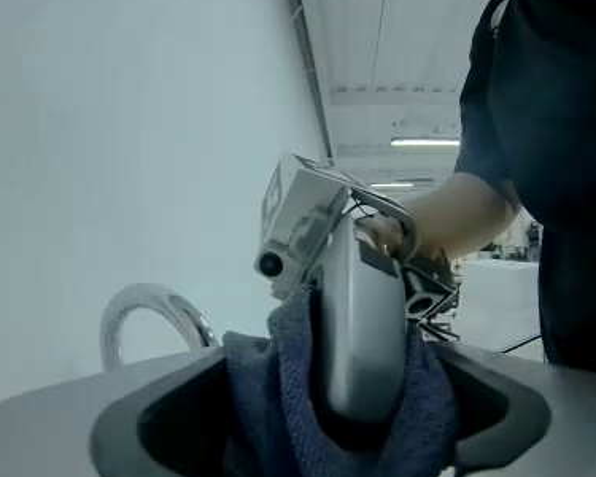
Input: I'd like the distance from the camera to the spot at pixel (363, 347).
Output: 0.070 metres
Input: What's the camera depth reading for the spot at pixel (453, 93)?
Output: 2.353 metres
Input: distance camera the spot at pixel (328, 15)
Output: 1.518 metres
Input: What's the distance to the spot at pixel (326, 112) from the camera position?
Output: 2.829 metres
